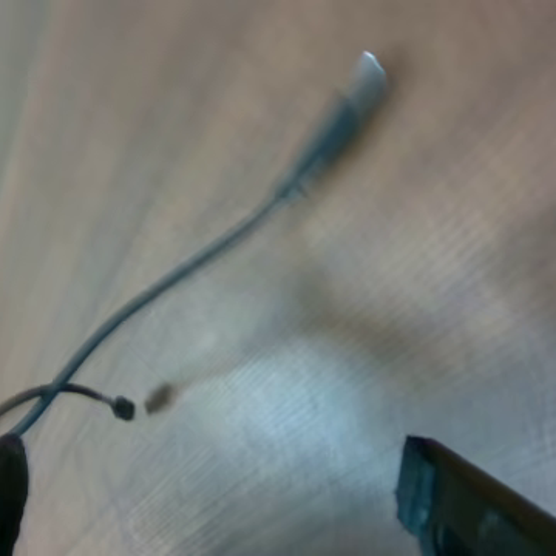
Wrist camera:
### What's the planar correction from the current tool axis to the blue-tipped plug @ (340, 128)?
0.039 m right, then 0.047 m up

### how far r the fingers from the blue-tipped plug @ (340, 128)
0.114 m

